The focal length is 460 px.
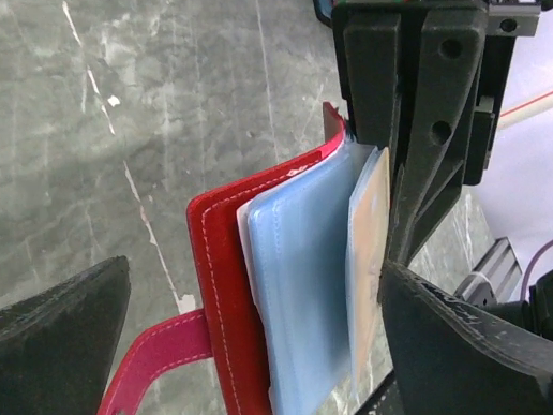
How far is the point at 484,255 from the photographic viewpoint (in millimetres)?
691

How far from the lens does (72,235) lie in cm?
22.6

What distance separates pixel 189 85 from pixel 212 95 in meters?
0.021

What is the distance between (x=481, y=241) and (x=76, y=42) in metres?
0.608

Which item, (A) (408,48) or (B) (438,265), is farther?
(B) (438,265)

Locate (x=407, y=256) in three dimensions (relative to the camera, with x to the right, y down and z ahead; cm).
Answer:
(6.2, 2.3, 21.9)

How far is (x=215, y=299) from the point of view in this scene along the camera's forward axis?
0.141 metres

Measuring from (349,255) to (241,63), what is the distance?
0.264 metres

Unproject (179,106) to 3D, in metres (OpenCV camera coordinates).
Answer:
(-0.064, -0.067, 0.306)

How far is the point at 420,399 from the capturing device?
10.6 cm

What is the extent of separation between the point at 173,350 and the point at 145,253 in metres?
0.115

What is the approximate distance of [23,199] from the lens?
0.698ft

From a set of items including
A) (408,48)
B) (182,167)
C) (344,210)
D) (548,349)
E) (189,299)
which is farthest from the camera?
(182,167)

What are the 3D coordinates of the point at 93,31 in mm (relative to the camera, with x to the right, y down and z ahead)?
(-108, -104, 273)

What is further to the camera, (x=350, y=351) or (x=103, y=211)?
(x=103, y=211)

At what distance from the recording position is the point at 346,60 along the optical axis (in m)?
0.192

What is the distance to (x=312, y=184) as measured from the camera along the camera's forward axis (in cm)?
15.1

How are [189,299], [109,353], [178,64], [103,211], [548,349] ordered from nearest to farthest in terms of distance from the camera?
[548,349] → [109,353] → [103,211] → [189,299] → [178,64]

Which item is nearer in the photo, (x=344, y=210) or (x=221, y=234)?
(x=221, y=234)

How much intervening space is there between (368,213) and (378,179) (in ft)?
0.058

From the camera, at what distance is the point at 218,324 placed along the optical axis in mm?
144

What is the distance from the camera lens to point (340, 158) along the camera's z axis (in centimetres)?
16.9

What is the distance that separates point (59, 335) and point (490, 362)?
0.279 feet
